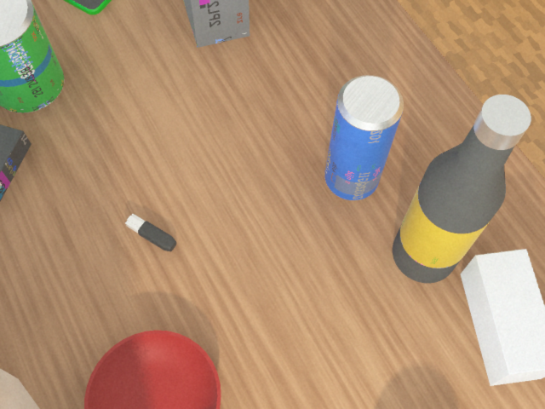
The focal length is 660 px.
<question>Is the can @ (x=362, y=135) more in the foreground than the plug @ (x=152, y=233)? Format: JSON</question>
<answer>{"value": true}</answer>
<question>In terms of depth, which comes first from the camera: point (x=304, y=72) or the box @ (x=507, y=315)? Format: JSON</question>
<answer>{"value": "box @ (x=507, y=315)"}</answer>
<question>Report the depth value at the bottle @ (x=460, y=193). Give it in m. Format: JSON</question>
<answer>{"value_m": 0.463}</answer>
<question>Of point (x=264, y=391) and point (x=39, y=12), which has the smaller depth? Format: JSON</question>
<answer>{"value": "point (x=264, y=391)"}</answer>
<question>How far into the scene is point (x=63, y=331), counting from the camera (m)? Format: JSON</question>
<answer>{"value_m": 0.580}</answer>
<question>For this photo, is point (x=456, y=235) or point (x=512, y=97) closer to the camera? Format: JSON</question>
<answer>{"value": "point (x=512, y=97)"}</answer>
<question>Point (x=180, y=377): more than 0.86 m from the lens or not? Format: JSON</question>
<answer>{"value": false}</answer>
